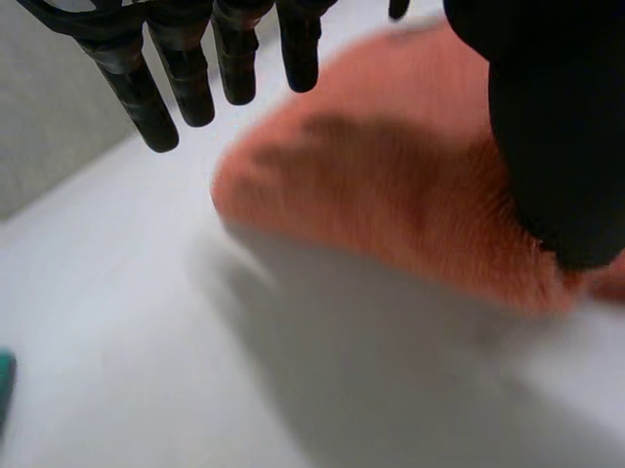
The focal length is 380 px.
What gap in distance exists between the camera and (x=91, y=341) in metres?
0.34

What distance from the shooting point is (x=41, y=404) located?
0.32m

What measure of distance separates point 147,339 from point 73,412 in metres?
0.07

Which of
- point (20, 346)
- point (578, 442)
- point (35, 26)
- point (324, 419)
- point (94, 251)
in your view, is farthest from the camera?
point (35, 26)

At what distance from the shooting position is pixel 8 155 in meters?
0.56

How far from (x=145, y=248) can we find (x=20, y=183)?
33.0 cm

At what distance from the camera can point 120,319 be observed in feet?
1.15

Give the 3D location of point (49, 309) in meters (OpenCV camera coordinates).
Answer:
(-0.272, 0.075, 0.391)

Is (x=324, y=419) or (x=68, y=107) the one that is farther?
(x=68, y=107)

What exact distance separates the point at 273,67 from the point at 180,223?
0.987 feet

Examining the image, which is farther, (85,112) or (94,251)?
(85,112)

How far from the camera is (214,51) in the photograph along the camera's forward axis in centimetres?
66.9

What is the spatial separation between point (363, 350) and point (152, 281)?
0.22m

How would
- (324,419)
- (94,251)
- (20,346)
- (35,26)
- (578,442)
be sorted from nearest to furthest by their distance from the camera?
1. (578,442)
2. (324,419)
3. (20,346)
4. (94,251)
5. (35,26)

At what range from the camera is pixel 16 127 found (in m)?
0.55

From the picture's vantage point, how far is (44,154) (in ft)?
1.91

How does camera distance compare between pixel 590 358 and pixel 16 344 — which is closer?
pixel 590 358

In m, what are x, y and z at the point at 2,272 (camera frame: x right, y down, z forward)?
(-0.386, 0.044, 0.472)

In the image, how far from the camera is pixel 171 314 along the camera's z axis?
1.101 feet

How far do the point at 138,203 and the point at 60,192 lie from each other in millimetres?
203

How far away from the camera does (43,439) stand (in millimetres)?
295

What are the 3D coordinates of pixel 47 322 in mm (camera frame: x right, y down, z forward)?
(-265, 85, 379)

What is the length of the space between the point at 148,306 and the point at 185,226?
0.10m
